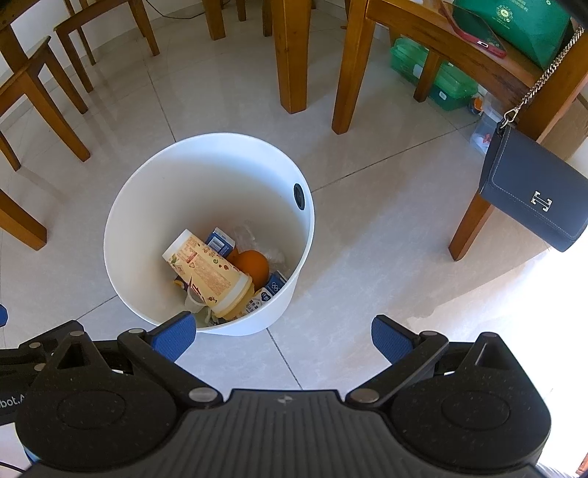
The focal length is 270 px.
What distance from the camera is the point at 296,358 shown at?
0.499 meters

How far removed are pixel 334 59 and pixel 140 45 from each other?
88.2 cm

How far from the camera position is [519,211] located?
0.283 meters

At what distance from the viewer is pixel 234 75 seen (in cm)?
75.1

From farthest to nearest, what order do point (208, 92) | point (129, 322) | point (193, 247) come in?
point (208, 92), point (129, 322), point (193, 247)

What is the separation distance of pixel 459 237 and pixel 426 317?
0.171m

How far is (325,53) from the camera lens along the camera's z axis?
0.773m

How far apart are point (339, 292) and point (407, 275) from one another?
0.476 ft

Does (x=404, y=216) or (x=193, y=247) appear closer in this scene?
(x=193, y=247)

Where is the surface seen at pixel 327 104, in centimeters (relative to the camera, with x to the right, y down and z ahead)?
(13.1, -46.1, 68.1)

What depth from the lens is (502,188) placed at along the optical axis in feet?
0.922

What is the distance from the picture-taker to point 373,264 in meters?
0.542

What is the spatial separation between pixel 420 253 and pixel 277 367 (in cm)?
36.4

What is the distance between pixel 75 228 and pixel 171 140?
347 millimetres

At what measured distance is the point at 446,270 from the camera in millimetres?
534

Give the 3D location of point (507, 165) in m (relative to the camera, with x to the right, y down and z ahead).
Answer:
(0.295, -0.140, 0.265)

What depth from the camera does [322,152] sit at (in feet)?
2.050

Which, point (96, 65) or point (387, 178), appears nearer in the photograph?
point (387, 178)

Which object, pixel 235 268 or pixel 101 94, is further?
pixel 101 94

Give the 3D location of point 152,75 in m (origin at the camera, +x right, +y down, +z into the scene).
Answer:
(-0.458, -0.719, 0.784)

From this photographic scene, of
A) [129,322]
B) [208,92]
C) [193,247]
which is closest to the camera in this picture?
[193,247]

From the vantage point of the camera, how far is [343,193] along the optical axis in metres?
0.587

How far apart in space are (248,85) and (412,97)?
0.501m
